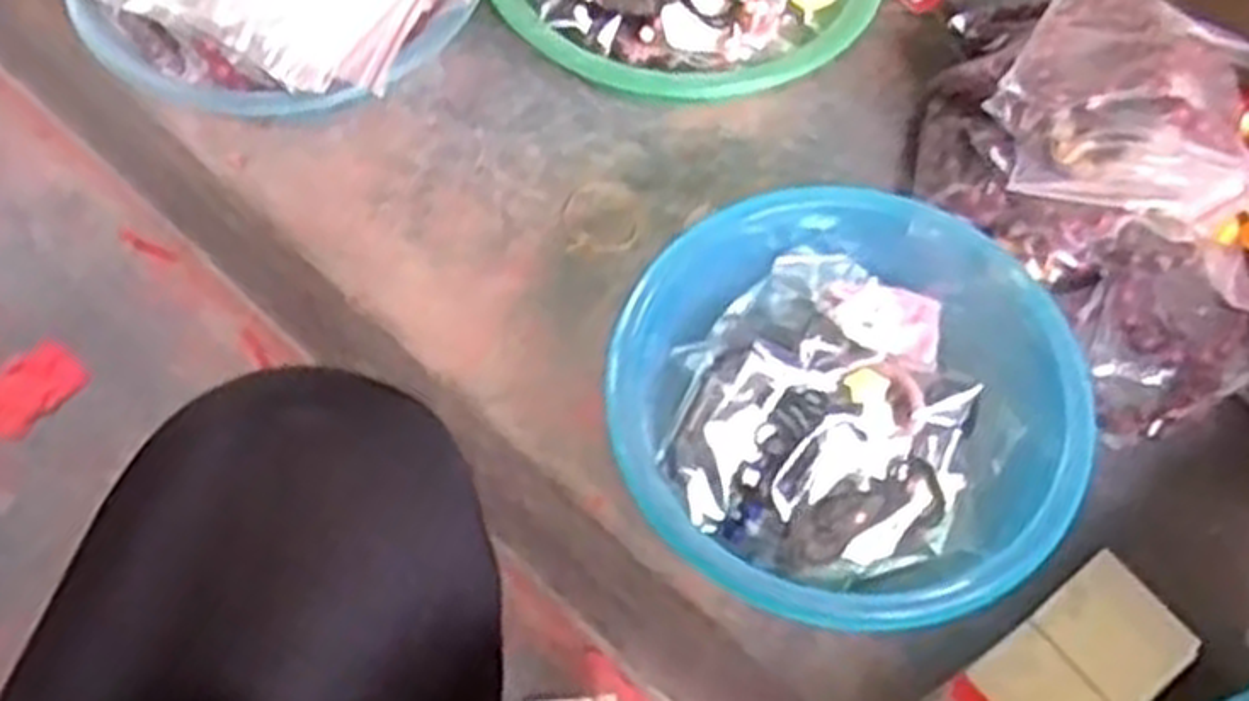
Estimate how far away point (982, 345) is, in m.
0.611
